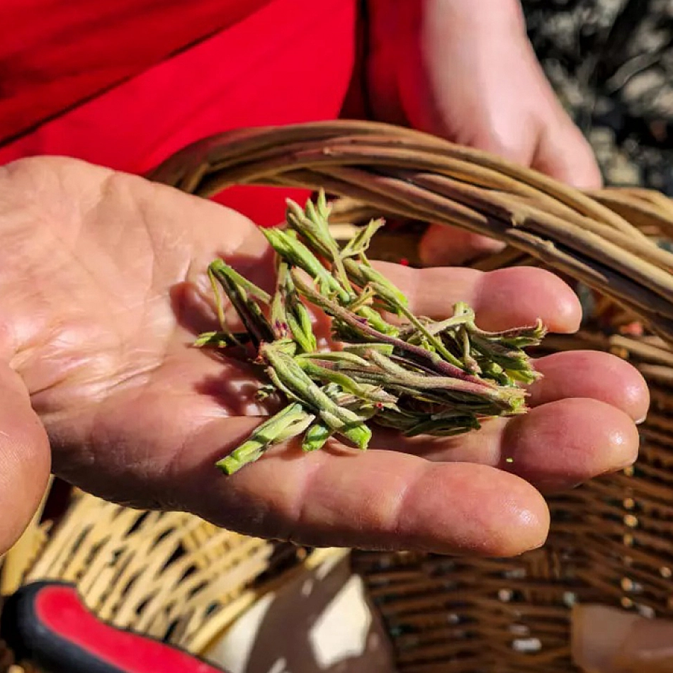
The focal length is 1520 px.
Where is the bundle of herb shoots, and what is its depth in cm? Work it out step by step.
Location: (360, 348)
Edge pixels: (217, 300), (525, 403)
Apparent span = sqrt((525 - 217)**2 + (403 - 300)**2) = 325 px
True span ~ 6.7 cm
Distance = focal length * true span / apparent span = 1520 * 6.7 / 325 = 31.3 cm
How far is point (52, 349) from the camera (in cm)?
29.7
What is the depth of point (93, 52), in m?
0.344
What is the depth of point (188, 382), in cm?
30.4
